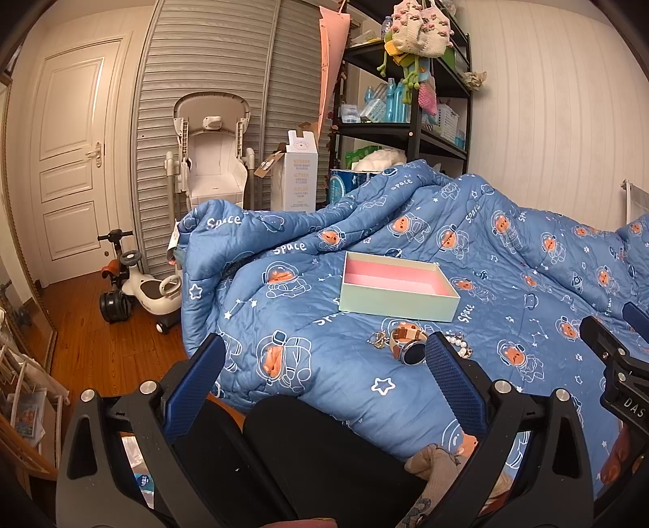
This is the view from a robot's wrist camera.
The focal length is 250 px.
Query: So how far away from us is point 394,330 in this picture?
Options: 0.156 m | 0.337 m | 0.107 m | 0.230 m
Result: 0.337 m
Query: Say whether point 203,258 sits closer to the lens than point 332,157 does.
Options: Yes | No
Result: Yes
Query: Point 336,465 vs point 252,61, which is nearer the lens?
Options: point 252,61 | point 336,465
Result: point 336,465
